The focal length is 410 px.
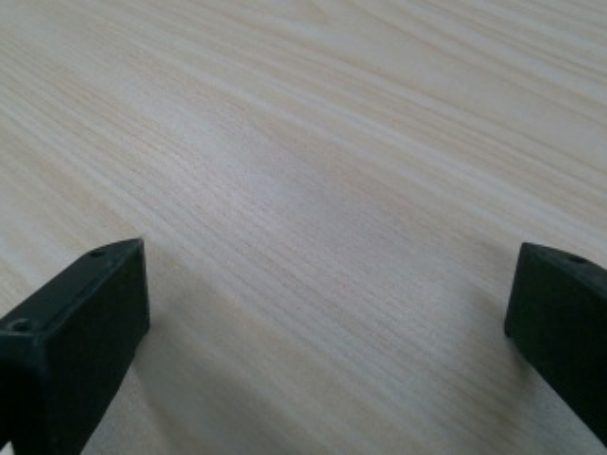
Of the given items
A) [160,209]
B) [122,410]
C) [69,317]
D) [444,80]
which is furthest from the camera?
[444,80]

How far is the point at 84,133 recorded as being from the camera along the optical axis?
0.13m

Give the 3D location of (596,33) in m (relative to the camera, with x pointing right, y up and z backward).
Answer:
(0.108, 0.072, -0.156)

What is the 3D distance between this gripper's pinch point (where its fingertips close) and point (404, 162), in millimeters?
40

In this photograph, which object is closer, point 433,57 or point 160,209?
point 160,209

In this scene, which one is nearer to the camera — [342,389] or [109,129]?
[342,389]

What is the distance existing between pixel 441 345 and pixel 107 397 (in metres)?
0.07

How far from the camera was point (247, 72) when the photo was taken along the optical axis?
143 millimetres

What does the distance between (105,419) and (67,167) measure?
0.246 feet

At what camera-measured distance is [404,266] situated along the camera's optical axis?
11.1 centimetres

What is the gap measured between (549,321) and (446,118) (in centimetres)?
7.8

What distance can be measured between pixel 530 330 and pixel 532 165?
64 millimetres

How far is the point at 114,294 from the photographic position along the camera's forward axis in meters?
0.07

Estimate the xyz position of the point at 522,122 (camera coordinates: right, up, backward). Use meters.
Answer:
(0.070, 0.034, -0.135)

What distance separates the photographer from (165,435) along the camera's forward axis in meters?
0.09

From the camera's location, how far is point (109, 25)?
0.501 ft

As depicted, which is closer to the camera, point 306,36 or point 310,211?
point 310,211

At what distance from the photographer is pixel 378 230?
0.379ft

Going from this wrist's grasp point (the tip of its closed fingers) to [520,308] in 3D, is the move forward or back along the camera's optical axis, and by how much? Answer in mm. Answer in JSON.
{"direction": "back", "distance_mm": 27}

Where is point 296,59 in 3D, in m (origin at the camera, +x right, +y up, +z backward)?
(-0.002, 0.060, -0.146)

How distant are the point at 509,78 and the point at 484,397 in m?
0.11

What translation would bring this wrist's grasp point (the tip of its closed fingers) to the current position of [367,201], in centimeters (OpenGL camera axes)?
(1.4, 1.4, -0.7)

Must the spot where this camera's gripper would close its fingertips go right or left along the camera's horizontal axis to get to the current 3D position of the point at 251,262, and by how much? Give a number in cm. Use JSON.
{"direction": "left", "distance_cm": 1.8}

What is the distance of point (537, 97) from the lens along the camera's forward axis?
14.0cm

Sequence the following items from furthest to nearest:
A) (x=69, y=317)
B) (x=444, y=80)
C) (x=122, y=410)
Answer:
(x=444, y=80), (x=122, y=410), (x=69, y=317)

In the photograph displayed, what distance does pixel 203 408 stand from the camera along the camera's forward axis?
0.305 ft

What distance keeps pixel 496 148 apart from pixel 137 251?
4.31 inches
